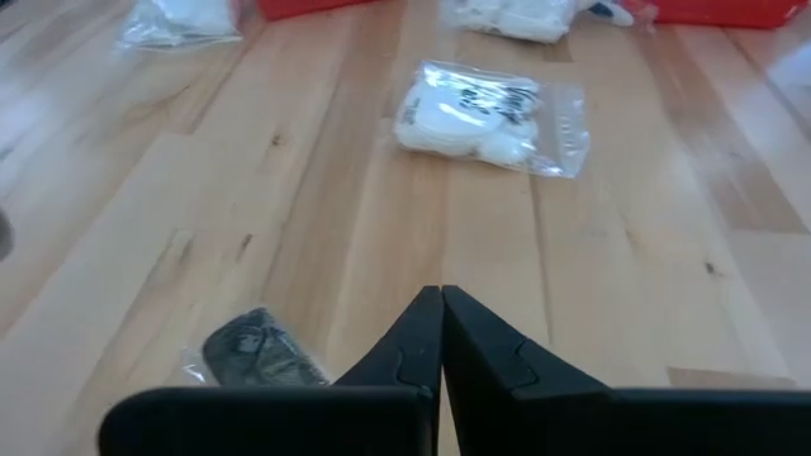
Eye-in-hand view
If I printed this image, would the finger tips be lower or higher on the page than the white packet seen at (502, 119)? In the image, the finger tips appear lower than the white packet seen at (502, 119).
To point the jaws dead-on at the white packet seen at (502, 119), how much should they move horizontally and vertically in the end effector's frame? The sideways and vertical offset from the gripper's axis to the white packet seen at (502, 119) is 42 millimetres right and 36 millimetres up.
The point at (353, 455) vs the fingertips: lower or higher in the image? In the image, the point at (353, 455) appears lower than the fingertips.
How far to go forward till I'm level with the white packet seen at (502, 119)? Counting only the direction the gripper points, the white packet seen at (502, 119) is ahead of the jaw tips by 139 millimetres.
